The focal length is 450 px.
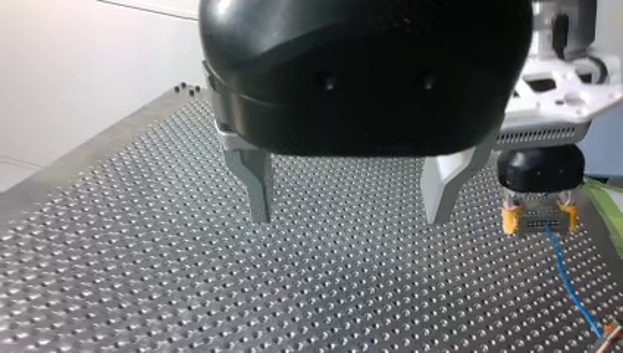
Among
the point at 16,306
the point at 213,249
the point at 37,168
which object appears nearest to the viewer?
the point at 16,306

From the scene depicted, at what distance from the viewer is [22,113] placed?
163.3cm

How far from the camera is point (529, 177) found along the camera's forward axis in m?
0.405

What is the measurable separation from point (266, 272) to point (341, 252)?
10.3cm

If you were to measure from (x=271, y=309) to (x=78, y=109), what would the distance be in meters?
1.432

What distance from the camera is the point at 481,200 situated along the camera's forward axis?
71.6 centimetres

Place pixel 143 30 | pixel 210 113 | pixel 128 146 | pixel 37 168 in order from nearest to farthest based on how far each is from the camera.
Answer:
pixel 128 146
pixel 210 113
pixel 143 30
pixel 37 168

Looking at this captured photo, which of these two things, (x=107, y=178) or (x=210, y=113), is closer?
(x=107, y=178)

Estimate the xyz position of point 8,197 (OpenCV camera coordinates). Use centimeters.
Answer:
(-36.6, 0.9, 53.1)

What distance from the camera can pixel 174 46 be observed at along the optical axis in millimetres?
1381

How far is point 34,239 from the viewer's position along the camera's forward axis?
0.481 metres

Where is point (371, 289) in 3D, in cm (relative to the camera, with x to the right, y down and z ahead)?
(6.1, 11.1, 50.2)

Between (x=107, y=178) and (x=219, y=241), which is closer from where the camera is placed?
(x=219, y=241)

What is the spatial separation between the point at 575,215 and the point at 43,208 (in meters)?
0.576

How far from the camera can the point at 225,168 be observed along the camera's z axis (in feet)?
2.208

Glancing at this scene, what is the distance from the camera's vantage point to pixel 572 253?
24.74 inches

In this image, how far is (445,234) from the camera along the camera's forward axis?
617 mm

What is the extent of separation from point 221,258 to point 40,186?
25.7cm

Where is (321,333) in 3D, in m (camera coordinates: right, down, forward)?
(0.004, 0.139, 0.435)

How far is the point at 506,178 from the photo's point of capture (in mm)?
421

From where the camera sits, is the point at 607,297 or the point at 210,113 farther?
the point at 210,113

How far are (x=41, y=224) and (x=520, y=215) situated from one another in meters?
0.510

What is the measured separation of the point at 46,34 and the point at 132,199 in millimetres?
1202
